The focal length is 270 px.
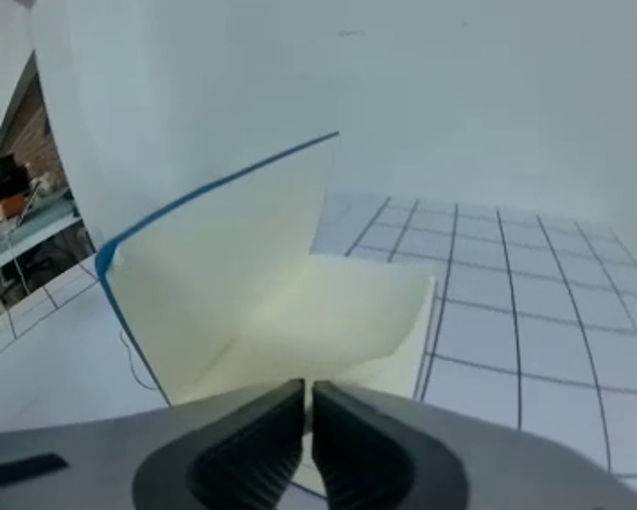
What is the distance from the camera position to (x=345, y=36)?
365 millimetres

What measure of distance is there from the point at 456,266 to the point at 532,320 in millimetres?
102

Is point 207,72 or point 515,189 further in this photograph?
point 207,72

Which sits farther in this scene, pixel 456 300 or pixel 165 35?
pixel 165 35

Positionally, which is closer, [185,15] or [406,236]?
[406,236]

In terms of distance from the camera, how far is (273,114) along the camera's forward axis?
494mm

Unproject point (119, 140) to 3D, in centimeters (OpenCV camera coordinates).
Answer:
(-51.7, -29.4, 57.3)

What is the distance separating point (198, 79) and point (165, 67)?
0.432ft

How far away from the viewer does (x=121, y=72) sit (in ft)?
1.705

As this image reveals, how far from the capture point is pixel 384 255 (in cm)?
32.5

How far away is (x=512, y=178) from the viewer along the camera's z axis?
367 millimetres

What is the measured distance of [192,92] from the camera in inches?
21.68

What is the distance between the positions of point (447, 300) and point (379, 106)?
32.9cm

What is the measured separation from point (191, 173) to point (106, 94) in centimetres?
30.7

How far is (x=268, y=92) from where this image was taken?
0.475m

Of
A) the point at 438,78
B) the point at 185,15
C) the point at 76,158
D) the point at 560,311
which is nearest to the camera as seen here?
the point at 560,311

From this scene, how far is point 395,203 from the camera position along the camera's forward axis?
0.460 meters

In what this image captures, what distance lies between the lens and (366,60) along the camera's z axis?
0.373 metres

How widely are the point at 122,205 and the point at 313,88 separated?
0.575 m

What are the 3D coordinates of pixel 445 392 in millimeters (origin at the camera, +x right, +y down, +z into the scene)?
(89, 96, 169)

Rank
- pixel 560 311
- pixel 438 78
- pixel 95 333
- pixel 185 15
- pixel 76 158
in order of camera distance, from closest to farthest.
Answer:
pixel 560 311 < pixel 95 333 < pixel 438 78 < pixel 185 15 < pixel 76 158

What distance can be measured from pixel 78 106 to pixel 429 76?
30.68 inches

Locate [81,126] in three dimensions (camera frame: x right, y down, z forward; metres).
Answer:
(-0.602, -0.323, 0.512)
